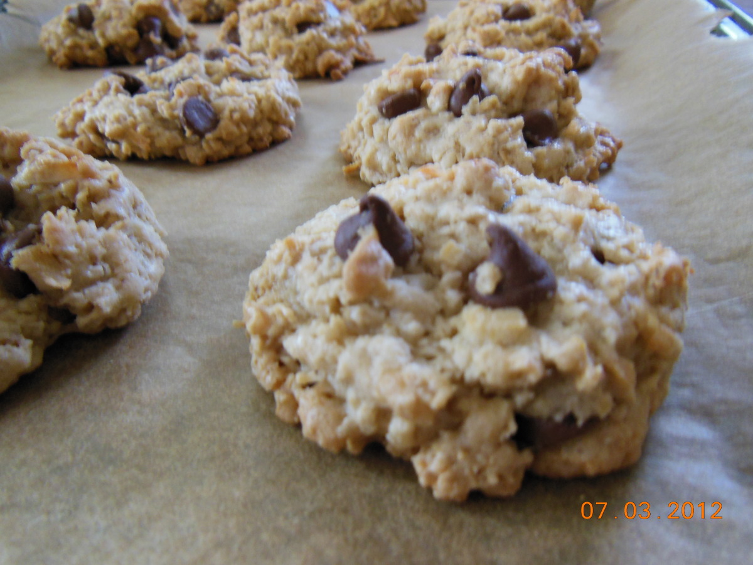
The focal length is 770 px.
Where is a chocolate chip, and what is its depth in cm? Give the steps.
Location: (515, 272)
Opposite edges: (492, 223), (530, 305)
Size in pixels = sqrt((530 - 492)^2 + (305 - 223)^2) = 90 px
True size ≈ 1.1 cm
Distance = focal length * true size / size in pixels = 770 * 1.1 / 90 = 9.4 cm
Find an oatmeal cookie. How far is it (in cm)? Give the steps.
Location: (471, 328)
Opposite edges: (245, 316), (679, 336)
Size in pixels = sqrt((679 - 245)^2 + (336 - 316)^2) = 434 px
True size ≈ 5.7 cm
Distance = focal length * true size / size in pixels = 770 * 5.7 / 434 = 10.1 cm
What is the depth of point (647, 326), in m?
0.10
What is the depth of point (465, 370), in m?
0.10
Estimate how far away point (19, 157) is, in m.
0.13
